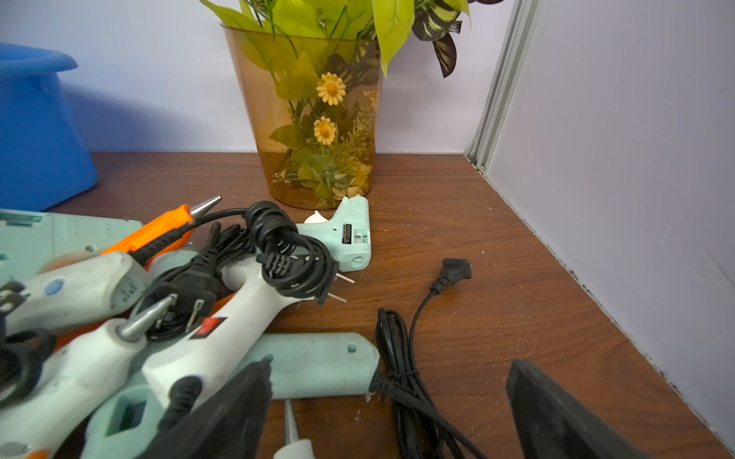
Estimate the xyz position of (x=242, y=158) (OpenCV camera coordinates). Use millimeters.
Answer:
(-229, -112, 426)

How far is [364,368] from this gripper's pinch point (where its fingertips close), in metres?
0.079

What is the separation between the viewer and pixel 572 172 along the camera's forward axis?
13.27 inches

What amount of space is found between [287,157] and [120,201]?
0.728 ft

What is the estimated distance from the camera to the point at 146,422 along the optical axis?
123mm

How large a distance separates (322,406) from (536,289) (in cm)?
22.2

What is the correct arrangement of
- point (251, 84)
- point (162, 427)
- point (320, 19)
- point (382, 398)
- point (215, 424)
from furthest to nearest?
1. point (251, 84)
2. point (320, 19)
3. point (382, 398)
4. point (162, 427)
5. point (215, 424)

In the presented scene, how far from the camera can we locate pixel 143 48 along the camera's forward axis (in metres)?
0.344

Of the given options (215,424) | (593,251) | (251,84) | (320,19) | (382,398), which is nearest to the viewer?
(215,424)

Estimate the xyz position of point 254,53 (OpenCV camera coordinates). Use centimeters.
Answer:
(-11.2, -14.8, 22.9)

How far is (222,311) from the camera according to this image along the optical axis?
148 mm

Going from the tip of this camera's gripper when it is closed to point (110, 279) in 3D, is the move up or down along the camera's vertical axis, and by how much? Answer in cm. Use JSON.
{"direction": "up", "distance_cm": 2.4}

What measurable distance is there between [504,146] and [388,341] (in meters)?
0.429

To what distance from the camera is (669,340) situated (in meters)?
0.240

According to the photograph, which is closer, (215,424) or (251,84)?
(215,424)

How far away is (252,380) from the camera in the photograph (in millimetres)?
80

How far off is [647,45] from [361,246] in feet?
1.107

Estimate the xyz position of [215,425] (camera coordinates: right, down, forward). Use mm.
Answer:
(-41, 45, 63)

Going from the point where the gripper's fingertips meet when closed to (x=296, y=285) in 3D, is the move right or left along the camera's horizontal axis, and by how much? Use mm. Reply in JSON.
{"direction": "left", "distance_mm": 58}

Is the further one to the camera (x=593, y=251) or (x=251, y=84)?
(x=593, y=251)

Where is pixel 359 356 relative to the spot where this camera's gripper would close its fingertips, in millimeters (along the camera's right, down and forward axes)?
(-18, 25, 73)

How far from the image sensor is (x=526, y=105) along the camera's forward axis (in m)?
0.422

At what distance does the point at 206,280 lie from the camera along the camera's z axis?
0.555 ft

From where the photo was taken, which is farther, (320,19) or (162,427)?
(320,19)

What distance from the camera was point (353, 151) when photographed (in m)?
0.299

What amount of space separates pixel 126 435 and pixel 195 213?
142mm

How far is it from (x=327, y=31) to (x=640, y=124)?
31.8cm
